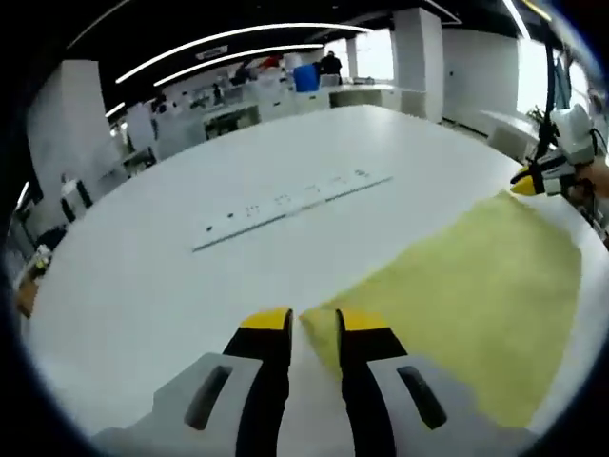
I'm trying to figure out how much farther back the point at x=435, y=108 is than the white counter located at x=190, y=276. Any idea? Round it.
=> 280 cm
The point at x=370, y=358 — depth? Round it.
=> 6 cm
How far is the point at x=221, y=341 from the white counter located at x=190, y=276? Round it.
=> 9 cm
Depth order question: does the point at x=221, y=341 come after the point at x=359, y=58 going away from the camera?
=> no
Measure the point at x=250, y=65 to the point at x=415, y=156, straight line. Round it.
=> 631 cm
I'd like the distance from the camera to the point at x=250, y=65. Round it.
=> 433 cm
what is distance of the point at x=415, y=156 to the camera
Round it.
=> 34 cm
